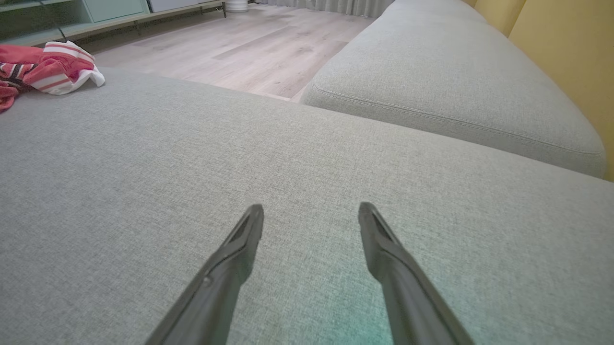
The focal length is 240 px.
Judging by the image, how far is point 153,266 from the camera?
0.130m

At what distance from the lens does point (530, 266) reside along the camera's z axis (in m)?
0.142

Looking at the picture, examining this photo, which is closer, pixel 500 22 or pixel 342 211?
pixel 342 211

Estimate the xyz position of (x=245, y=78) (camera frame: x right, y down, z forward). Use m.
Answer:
(-0.349, -0.637, 1.311)

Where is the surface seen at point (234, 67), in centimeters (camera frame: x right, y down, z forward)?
(-44.3, -75.5, 141.9)

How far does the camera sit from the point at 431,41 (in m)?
0.606

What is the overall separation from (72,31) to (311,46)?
155.1cm

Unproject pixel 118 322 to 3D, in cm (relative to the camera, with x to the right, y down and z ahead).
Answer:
(-9.2, 6.3, 11.1)

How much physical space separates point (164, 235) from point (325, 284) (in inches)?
4.00

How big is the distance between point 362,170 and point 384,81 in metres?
0.314

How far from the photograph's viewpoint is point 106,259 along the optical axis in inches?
5.19

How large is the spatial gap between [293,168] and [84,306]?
0.151m

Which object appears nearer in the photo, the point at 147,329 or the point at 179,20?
the point at 147,329

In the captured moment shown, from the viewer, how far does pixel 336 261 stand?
0.447 ft

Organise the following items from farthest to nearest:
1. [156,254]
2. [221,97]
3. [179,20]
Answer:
[179,20] > [221,97] > [156,254]

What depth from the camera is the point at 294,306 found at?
119 millimetres

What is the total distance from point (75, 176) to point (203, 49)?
185.5cm

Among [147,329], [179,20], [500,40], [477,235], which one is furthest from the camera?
[179,20]

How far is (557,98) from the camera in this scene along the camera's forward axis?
1.411 ft

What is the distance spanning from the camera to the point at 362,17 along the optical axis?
2826 millimetres

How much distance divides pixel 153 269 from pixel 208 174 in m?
0.079

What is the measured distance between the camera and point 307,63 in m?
1.514

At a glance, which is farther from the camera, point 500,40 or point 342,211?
point 500,40
